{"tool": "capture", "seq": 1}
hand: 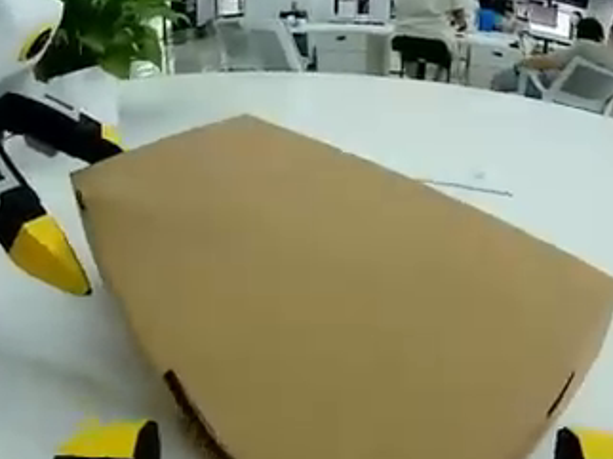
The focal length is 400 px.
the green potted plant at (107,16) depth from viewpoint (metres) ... 0.541
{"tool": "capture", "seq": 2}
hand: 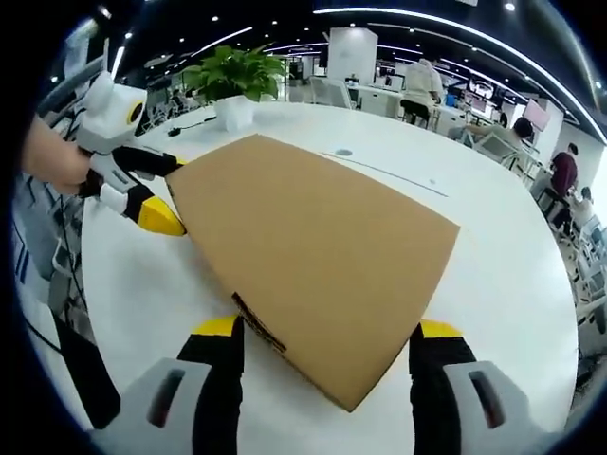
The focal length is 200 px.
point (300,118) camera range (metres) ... 0.700
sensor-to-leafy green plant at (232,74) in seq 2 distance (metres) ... 0.439
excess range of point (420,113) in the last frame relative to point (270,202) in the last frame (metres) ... 1.811
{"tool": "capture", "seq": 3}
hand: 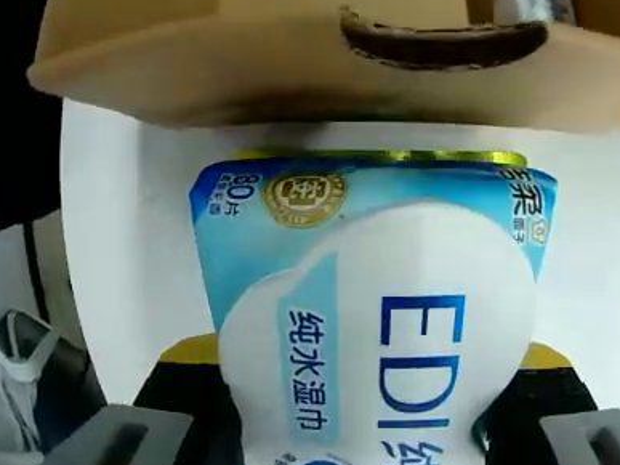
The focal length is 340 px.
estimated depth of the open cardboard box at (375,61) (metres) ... 0.048
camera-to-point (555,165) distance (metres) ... 0.114
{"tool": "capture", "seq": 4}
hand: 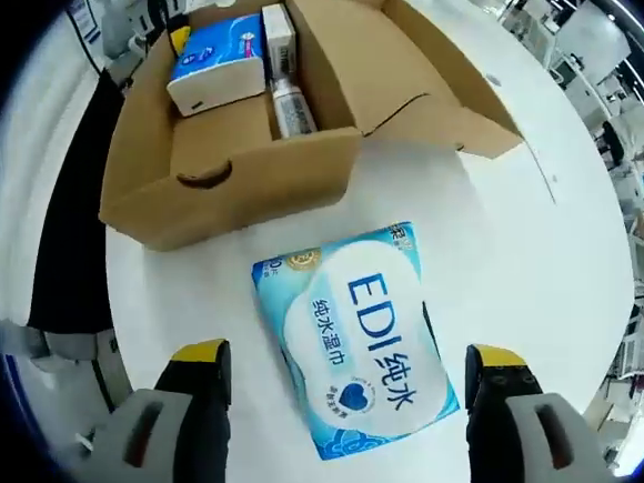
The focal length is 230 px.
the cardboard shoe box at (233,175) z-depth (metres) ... 0.105
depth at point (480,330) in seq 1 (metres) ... 0.109
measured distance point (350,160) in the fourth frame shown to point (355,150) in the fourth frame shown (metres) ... 0.009
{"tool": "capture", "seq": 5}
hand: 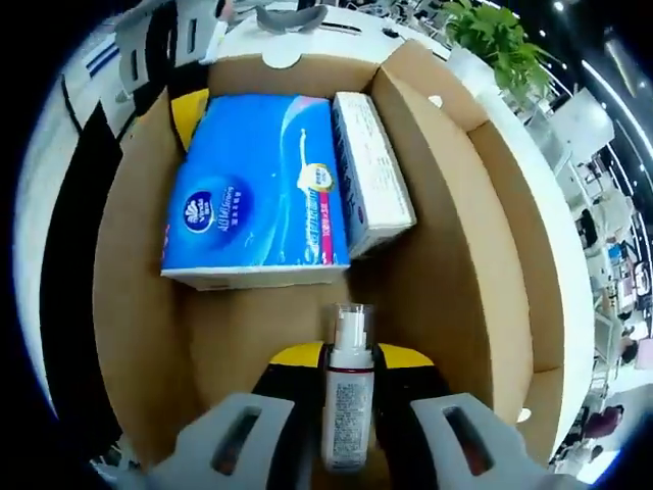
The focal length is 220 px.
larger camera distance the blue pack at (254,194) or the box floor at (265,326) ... box floor
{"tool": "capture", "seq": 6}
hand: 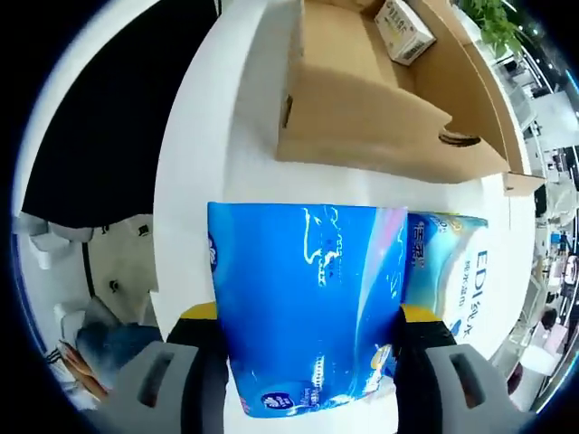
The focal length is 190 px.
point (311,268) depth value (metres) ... 0.062
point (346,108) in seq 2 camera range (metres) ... 0.902
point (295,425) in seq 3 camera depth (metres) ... 0.073
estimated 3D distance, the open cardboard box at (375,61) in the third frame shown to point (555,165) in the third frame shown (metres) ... 0.114
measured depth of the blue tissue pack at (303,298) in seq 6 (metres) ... 0.062
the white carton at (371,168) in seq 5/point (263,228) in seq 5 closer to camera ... point (263,228) in seq 5
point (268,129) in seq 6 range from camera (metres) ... 0.129
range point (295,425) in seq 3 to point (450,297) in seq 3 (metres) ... 0.048
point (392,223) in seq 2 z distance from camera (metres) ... 0.130
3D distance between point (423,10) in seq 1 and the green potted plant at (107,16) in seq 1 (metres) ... 2.260
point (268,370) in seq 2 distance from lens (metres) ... 0.140
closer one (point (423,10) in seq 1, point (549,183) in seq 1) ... point (549,183) in seq 1
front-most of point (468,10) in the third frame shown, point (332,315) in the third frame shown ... point (332,315) in the third frame shown
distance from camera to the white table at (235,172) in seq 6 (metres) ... 0.124
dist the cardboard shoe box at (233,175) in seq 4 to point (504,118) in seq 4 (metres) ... 0.220
